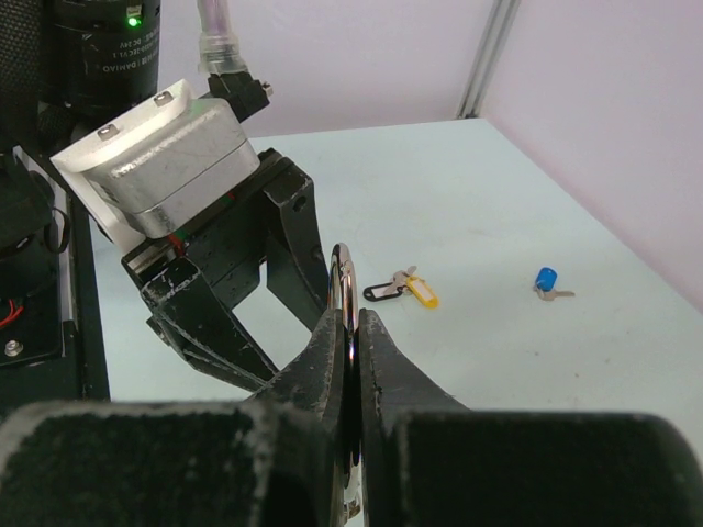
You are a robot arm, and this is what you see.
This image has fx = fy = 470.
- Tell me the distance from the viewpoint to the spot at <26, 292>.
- About 18 inches from the camera.
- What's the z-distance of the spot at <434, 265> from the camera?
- Roughly 24 inches from the viewpoint.
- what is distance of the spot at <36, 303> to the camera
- It's 18 inches away.
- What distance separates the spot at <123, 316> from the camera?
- I'd estimate 19 inches.
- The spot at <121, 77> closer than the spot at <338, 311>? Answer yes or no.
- no
